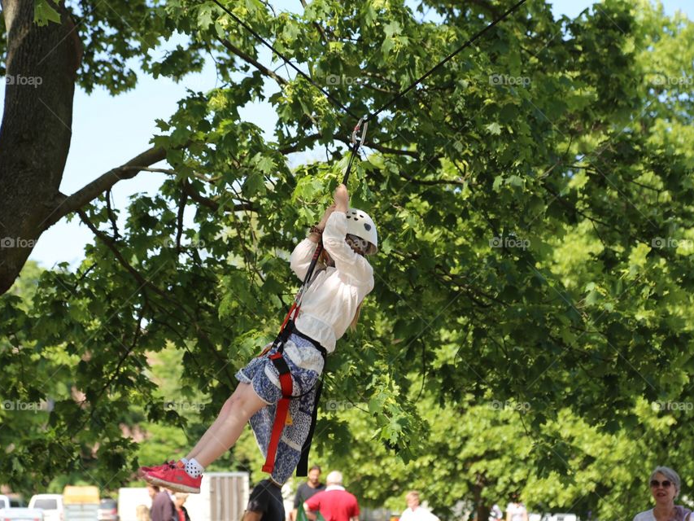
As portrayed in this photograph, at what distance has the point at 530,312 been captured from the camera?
38.8ft

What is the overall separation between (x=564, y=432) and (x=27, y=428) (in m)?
15.9

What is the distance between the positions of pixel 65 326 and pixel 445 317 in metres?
3.88

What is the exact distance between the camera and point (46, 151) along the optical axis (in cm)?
1003

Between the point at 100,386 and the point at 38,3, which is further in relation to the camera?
the point at 100,386

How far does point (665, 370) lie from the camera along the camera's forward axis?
40.9 ft

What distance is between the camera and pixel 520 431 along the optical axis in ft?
86.2

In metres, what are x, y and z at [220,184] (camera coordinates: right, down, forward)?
(-1.06, -0.63, 9.97)

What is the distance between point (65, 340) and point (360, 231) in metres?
6.79

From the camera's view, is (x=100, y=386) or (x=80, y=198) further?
(x=100, y=386)

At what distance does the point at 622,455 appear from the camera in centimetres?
2406

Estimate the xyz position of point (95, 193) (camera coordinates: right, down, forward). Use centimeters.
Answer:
(-224, -60, 1064)

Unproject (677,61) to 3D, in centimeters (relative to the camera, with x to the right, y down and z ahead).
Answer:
(774, -466, 2818)

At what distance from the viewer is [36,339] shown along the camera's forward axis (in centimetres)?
1242

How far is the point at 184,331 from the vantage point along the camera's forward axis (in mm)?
12229

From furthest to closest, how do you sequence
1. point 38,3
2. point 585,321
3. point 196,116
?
point 585,321 → point 196,116 → point 38,3

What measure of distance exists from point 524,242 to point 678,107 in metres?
16.4

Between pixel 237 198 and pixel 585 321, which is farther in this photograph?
pixel 585 321

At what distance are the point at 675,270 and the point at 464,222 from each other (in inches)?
90.5

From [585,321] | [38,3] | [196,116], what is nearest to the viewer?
[38,3]

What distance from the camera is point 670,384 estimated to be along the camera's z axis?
12.5 metres

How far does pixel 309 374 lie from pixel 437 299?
230 inches

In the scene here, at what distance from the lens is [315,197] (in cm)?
988
